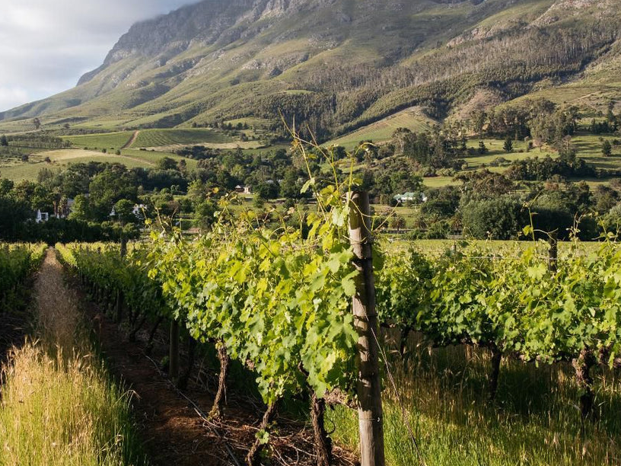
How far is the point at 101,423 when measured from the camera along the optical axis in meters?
5.67

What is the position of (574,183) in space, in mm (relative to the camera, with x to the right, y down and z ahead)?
(31385, -5916, 69657)

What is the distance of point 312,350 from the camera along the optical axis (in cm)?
418

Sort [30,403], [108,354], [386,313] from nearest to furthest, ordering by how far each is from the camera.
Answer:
[30,403] → [386,313] → [108,354]

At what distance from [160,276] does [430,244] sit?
15.2m

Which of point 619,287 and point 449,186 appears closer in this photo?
point 619,287

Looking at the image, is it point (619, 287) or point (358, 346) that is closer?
point (358, 346)

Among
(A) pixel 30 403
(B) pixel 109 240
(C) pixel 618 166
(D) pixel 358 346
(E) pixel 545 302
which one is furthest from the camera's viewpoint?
(C) pixel 618 166

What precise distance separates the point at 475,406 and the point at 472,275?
236 cm

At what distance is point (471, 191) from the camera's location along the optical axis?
63.6 metres

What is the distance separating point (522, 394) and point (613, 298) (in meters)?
2.24

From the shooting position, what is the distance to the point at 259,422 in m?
7.13

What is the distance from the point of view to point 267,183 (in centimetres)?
4514

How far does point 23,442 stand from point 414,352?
256 inches

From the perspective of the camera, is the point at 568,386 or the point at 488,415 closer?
the point at 488,415

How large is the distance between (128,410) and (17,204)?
6745cm

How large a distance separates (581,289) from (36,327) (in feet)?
33.6

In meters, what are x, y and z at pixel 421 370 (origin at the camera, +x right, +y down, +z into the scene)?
(1.55, 1.90, 8.39)

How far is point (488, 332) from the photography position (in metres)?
7.75

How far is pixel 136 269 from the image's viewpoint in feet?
42.2

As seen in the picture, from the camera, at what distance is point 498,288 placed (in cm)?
780

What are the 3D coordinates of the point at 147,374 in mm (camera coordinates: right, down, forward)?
(-2765, 2371, 10168)

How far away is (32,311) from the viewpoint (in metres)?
16.9
